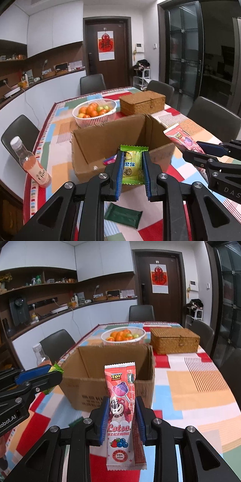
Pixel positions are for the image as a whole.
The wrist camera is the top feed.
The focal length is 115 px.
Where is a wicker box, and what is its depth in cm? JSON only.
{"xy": [142, 102], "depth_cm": 59.8}
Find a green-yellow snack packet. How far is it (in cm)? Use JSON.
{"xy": [133, 167], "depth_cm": 11.8}
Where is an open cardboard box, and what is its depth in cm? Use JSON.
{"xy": [104, 142], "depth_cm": 34.6}
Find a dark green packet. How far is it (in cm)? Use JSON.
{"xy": [123, 215], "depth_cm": 22.2}
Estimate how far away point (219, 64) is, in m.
2.094
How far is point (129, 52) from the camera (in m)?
2.034
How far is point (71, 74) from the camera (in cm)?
155.1
